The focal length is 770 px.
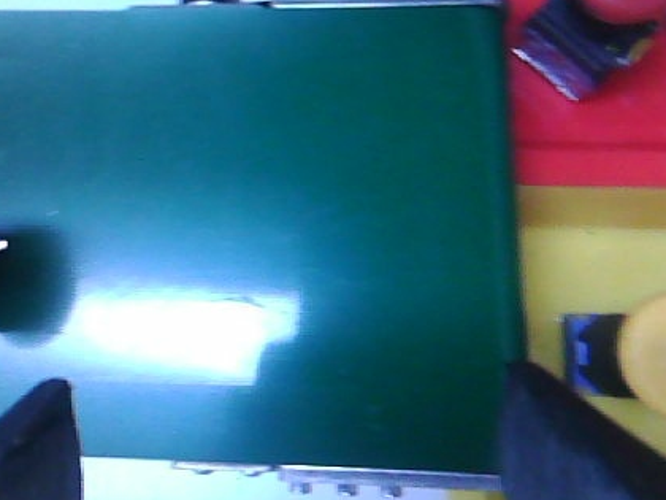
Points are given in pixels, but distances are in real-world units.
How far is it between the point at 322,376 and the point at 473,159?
8.5 cm

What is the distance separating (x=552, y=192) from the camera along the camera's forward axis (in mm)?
297

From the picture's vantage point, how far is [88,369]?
0.245m

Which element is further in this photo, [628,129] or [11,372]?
[628,129]

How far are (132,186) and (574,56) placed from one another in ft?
0.563

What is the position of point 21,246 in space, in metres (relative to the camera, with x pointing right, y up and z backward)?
(-0.102, 0.001, -0.250)

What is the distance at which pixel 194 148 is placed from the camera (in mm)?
255

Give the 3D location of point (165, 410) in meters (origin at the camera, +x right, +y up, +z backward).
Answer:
(-0.053, -0.050, -0.243)

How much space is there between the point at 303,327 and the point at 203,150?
67 millimetres

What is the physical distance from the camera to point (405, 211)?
0.252 metres

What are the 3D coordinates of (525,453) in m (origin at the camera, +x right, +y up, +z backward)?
(0.026, -0.027, -0.107)

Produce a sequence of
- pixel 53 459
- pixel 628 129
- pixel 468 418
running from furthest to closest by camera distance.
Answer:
pixel 628 129, pixel 468 418, pixel 53 459

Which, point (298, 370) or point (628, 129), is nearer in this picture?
point (298, 370)

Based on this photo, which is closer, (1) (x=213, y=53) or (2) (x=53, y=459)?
(2) (x=53, y=459)

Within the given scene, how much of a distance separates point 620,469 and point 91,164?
0.208 metres

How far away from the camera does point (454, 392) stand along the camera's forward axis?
244 millimetres

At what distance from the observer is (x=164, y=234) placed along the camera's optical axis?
251mm

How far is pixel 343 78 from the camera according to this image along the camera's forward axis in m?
0.258

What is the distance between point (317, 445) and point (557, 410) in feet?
0.499

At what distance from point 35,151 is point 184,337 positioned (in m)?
0.080

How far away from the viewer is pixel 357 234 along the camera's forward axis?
0.251m

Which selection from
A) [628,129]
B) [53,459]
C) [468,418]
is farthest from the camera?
[628,129]

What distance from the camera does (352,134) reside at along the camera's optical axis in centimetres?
25.6
